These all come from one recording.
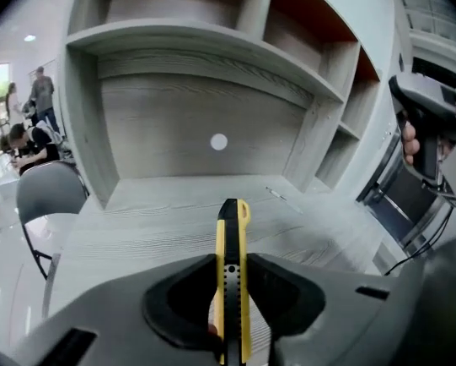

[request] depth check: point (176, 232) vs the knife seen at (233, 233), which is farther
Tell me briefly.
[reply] Farther: point (176, 232)
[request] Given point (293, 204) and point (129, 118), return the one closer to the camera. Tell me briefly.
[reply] Point (129, 118), by the look of it.
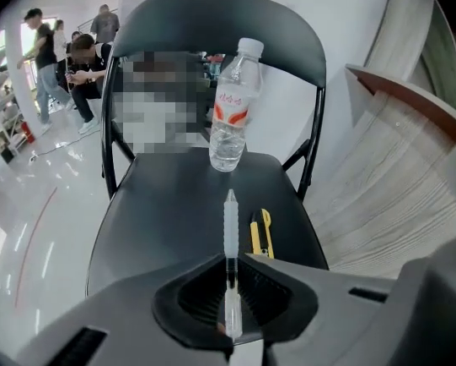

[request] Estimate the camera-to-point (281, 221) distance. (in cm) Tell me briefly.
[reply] That's 22.0 cm.
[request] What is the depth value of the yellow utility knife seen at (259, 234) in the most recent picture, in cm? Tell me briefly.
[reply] That's 19.3 cm.
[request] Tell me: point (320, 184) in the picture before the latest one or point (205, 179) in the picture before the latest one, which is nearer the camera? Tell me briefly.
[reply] Going with point (205, 179) in the picture before the latest one.
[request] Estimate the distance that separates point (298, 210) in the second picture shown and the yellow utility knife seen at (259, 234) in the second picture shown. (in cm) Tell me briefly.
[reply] About 11.6 cm, straight-line.
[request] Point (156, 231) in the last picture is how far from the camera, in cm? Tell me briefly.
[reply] It's about 17.5 cm away.
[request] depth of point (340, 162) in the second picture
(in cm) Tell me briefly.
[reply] Somewhere near 32.1 cm.
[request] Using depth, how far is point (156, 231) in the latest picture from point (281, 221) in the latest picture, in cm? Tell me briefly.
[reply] ~21.7 cm
